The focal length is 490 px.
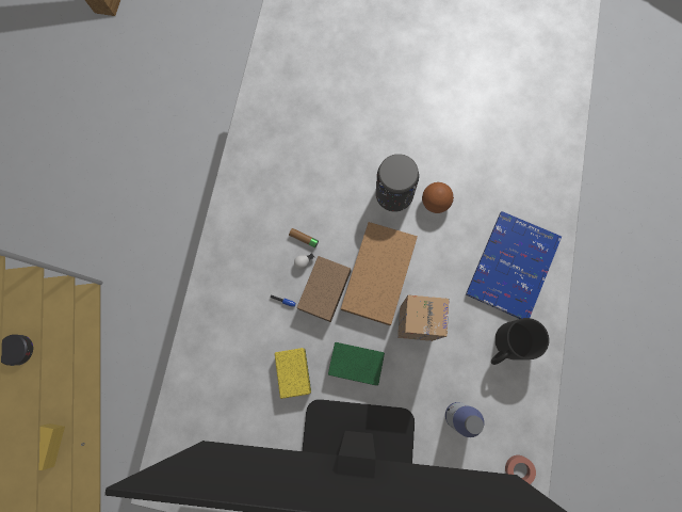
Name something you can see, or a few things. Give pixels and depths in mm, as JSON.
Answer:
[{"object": "bottle", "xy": [465, 419], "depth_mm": 868}, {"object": "sponge", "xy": [356, 364], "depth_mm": 987}, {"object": "box", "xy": [378, 273], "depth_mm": 1029}]

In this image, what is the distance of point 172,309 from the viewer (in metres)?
1.738

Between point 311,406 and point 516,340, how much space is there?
0.441m

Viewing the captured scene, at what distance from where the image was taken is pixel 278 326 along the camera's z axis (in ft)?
3.440

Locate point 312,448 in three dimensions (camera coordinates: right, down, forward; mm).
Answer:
(-56, 384, 984)

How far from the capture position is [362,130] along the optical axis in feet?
3.724

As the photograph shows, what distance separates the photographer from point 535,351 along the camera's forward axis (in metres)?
0.974

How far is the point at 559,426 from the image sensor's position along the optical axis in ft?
5.250

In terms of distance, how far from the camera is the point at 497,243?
1.047m

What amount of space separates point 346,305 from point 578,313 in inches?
40.65

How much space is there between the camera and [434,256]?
3.496 ft

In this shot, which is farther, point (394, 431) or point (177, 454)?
point (394, 431)

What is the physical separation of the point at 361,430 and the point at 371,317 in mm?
226

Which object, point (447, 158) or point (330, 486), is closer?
point (330, 486)

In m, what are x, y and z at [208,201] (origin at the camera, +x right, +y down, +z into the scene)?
(-0.489, -0.202, 1.818)

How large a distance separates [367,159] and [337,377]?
48.5 cm

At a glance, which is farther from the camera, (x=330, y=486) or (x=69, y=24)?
(x=69, y=24)

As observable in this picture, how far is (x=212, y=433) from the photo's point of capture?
3.309 feet
